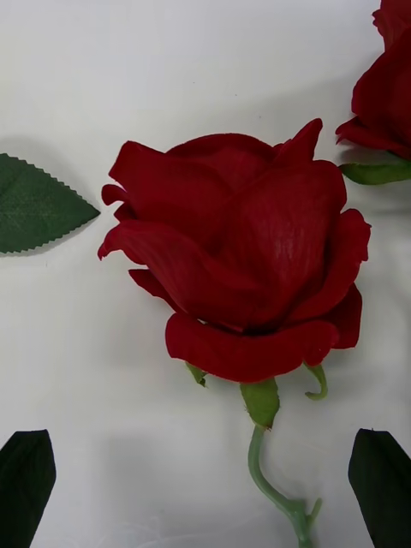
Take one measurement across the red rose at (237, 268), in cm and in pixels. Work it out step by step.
Actual size: about 6.7 cm
Endpoints: (221, 134), (251, 382)
Size in pixels = sqrt((251 - 221)^2 + (382 - 134)^2) = 250 px
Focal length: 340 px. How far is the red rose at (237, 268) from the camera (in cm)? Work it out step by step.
Distance from the camera = focal length * actual size / size in pixels = 340 * 6.7 / 250 = 9.1 cm
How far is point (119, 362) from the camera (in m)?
0.147
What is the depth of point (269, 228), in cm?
8.7
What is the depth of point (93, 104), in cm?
16.1
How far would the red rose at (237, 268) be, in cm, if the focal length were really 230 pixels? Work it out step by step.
Distance from the camera = focal length * actual size / size in pixels = 230 * 6.7 / 250 = 6.2 cm
